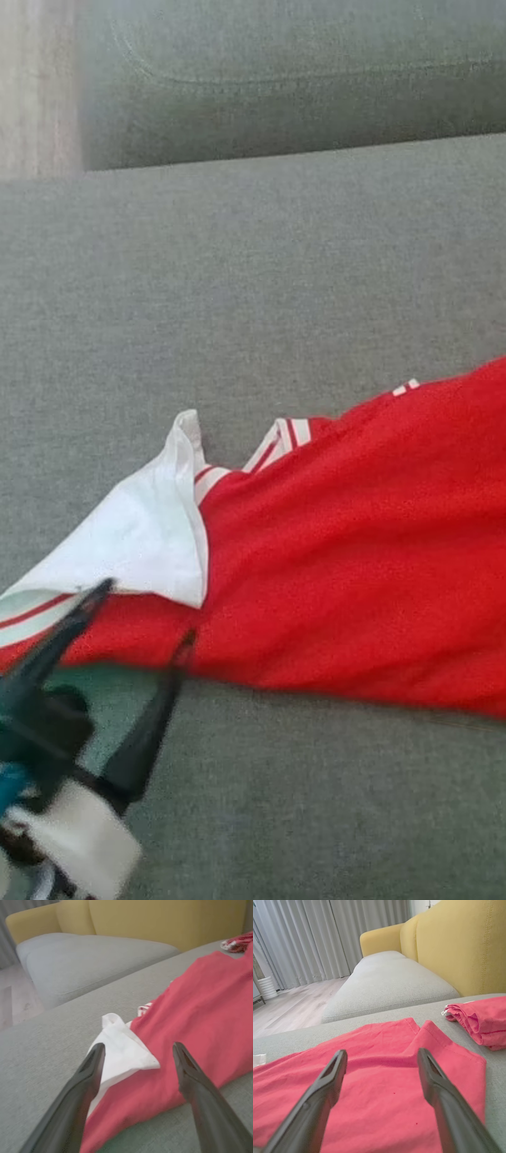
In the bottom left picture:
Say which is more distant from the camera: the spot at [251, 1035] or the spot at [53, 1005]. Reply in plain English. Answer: The spot at [53, 1005] sits farther back.
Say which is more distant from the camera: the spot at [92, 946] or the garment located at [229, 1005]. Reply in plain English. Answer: The spot at [92, 946] sits farther back.
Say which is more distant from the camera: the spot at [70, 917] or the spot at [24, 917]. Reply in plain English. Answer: The spot at [24, 917] sits farther back.
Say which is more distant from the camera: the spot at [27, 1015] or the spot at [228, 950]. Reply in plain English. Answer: The spot at [27, 1015] sits farther back.
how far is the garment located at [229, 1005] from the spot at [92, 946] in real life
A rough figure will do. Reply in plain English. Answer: Best guess: 77 centimeters.
